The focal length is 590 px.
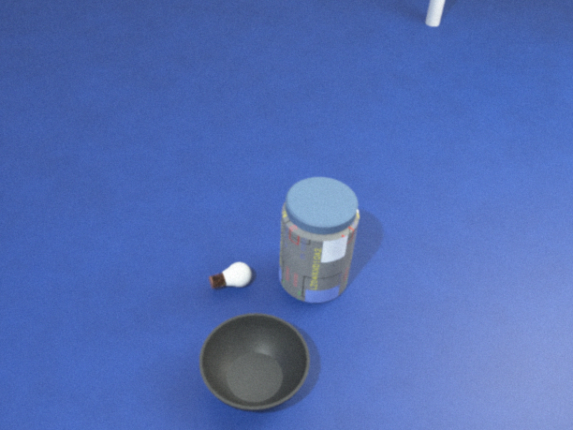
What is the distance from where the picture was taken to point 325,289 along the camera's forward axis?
68.6 cm

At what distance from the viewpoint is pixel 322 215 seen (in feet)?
2.051

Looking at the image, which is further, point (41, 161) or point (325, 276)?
point (41, 161)

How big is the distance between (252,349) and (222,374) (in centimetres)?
4.4

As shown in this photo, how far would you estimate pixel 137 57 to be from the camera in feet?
3.551

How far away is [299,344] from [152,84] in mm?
586

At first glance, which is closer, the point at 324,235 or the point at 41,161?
the point at 324,235

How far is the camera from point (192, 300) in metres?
0.704

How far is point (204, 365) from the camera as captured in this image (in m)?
0.605

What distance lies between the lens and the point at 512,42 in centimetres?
117.9

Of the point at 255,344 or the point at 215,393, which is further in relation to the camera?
the point at 255,344

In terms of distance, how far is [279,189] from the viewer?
0.848 m

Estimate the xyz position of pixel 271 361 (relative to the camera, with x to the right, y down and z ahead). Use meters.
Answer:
(-0.016, 0.160, 0.645)

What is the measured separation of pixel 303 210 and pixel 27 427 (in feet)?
1.155

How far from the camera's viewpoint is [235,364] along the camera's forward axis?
2.099ft

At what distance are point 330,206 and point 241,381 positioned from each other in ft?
0.686

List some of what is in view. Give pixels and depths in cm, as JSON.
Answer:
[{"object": "bowl", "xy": [254, 362], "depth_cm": 64.3}, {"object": "jar", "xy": [317, 239], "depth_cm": 62.6}, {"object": "bulb", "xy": [231, 276], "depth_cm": 70.2}]

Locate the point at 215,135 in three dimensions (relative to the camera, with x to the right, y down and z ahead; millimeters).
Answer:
(-110, -124, 931)
